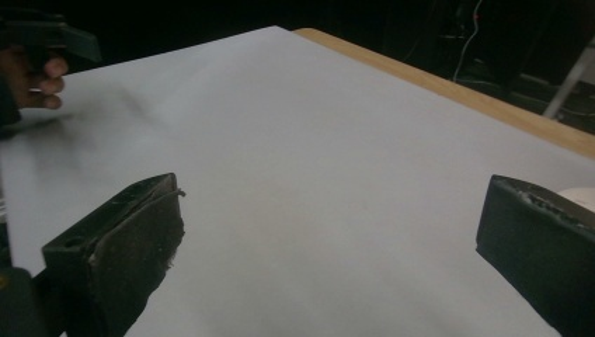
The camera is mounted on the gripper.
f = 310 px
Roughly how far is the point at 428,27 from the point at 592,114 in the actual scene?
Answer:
Approximately 86cm.
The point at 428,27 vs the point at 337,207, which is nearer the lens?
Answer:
The point at 337,207.
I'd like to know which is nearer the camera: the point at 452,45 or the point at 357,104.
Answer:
The point at 357,104.
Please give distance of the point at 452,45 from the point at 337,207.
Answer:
Approximately 176cm.
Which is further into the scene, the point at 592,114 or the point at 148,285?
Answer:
The point at 592,114.
